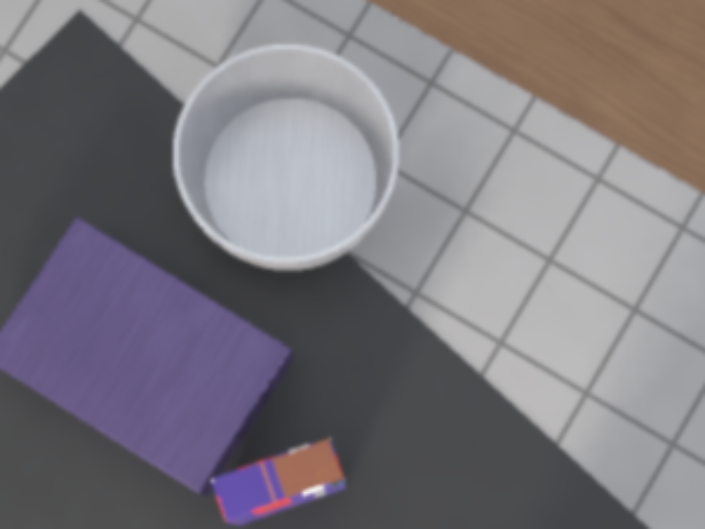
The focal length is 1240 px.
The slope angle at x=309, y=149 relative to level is 0°.
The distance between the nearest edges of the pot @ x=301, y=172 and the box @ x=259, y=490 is 8.4cm.
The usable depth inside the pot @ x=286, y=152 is 4.5cm.
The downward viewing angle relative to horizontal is 77°.
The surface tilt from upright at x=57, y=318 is 90°.
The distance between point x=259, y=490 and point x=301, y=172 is 17.5cm.
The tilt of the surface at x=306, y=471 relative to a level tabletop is 0°.
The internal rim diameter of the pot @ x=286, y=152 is 10.0cm.
